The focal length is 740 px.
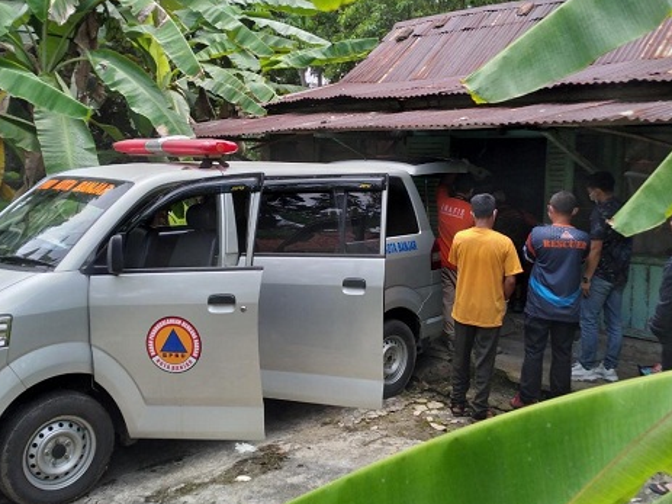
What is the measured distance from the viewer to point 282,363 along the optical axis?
16.8 feet

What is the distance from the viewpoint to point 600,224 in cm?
565

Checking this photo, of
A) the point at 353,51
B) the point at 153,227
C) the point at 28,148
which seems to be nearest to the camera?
the point at 153,227

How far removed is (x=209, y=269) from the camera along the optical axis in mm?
4514

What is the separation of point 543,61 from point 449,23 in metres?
8.08

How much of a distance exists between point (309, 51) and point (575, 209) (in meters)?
5.87

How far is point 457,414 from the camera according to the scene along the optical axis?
5.72 m

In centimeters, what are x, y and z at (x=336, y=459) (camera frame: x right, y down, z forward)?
(0, 137, 488)

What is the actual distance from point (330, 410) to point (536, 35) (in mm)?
4327

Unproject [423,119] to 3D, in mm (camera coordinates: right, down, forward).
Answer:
(774, -1173, 6613)

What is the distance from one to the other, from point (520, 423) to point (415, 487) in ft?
0.76

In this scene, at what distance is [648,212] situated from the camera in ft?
6.41

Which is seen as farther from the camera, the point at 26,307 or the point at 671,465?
the point at 26,307

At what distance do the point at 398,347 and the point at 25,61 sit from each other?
17.1 ft

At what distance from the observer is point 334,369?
5084 millimetres

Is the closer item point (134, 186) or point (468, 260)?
point (134, 186)

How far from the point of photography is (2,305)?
388cm

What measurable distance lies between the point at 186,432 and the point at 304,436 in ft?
3.50

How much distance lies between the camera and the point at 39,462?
4073 millimetres

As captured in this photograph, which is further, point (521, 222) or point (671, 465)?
point (521, 222)

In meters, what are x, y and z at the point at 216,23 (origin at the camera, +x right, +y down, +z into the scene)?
(-1.45, -2.77, 9.09)

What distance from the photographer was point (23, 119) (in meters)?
8.00

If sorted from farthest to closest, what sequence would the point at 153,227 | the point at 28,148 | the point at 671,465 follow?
the point at 28,148 > the point at 153,227 > the point at 671,465
